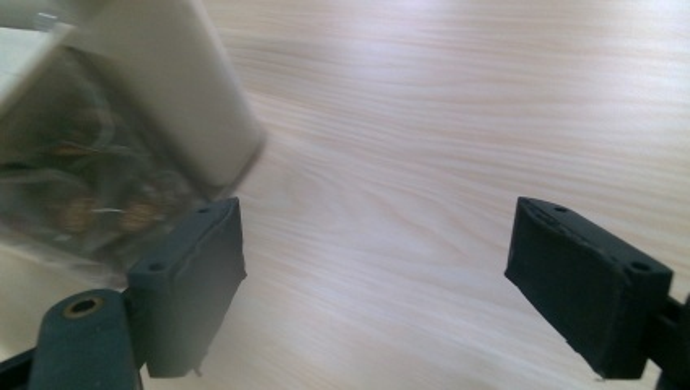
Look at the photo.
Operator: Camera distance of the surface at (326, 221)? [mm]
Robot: 202
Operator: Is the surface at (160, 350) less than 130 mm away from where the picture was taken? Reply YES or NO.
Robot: YES
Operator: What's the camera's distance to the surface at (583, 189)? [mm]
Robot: 181
